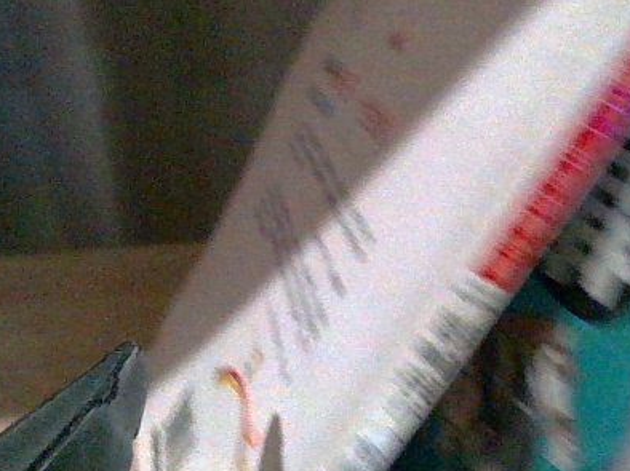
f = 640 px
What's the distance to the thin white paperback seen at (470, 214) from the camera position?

10 cm

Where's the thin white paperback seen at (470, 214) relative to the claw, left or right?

right

